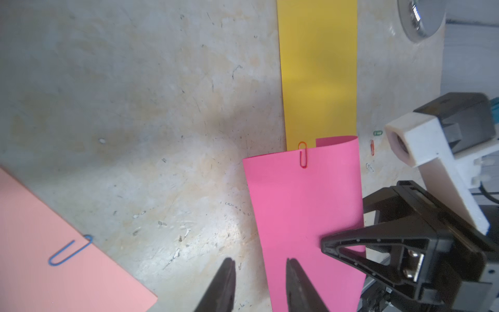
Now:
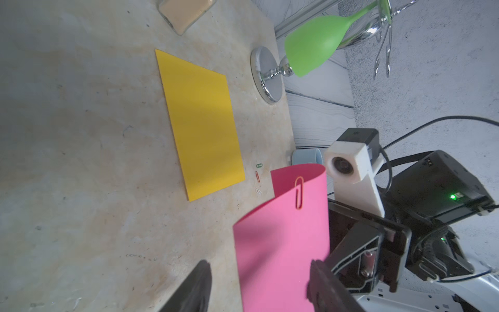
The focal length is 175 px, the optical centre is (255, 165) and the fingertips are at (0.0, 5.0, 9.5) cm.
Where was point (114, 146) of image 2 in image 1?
[224, 88]
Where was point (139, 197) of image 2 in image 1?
[241, 148]
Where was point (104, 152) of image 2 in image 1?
[215, 94]
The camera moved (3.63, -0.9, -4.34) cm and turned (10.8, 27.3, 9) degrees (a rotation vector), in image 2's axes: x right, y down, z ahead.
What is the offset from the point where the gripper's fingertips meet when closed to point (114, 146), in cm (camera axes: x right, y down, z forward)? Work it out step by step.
In image 1: (224, 88)
Lens distortion: small, but non-square pixels can throw off triangulation
Estimated depth ≈ 19.1 cm
Right of the camera ≈ -15.5 cm
Down from the camera ≈ -1.9 cm
From the fingertips = (right, down, depth) - fingertips = (-15.5, -1.9, 19.1) - (0.0, 5.0, 9.5) = (-15.5, -6.9, 9.6) cm
Between the fingers? no
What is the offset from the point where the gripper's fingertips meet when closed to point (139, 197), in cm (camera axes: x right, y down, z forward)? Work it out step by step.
In image 1: (241, 148)
Lens distortion: small
With the camera's turn undone = (241, 148) rotated by (-10.8, -27.3, -9) degrees = (146, 192)
Parallax in x = 146 - 139 = 7 px, too small to triangulate
Estimated depth ≈ 20.6 cm
Right of the camera ≈ -13.8 cm
Down from the camera ≈ 3.6 cm
From the fingertips = (right, down, depth) - fingertips = (-13.8, 3.6, 20.6) - (0.0, 5.0, 9.5) = (-13.8, -1.4, 11.1) cm
Between the fingers? no
